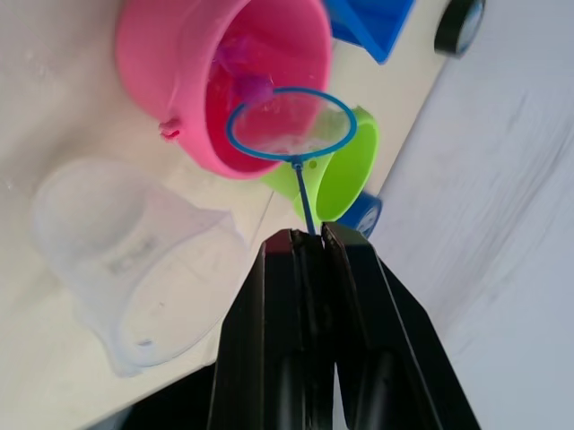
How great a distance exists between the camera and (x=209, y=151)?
17.8cm

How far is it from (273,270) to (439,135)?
678 millimetres

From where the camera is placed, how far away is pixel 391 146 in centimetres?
64.2

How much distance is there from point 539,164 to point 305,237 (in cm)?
65.8

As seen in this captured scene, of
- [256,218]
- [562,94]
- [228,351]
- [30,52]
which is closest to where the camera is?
[228,351]

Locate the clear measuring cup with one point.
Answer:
[126,265]

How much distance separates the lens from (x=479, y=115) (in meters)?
0.623

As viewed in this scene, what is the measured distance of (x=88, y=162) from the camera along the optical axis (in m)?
0.219

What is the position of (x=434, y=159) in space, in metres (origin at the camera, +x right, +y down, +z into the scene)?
(0.282, -0.102, 0.668)

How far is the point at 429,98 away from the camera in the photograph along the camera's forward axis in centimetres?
66.3

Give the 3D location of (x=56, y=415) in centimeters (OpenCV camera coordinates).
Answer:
(-19.7, 17.3, 29.6)

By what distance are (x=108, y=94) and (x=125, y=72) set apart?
1.9 centimetres

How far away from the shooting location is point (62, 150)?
0.671 feet

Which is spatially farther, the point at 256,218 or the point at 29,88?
the point at 256,218

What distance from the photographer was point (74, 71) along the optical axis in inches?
7.48

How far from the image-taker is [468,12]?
1.700ft

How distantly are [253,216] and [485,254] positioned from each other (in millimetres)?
469

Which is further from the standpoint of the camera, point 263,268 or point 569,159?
point 569,159
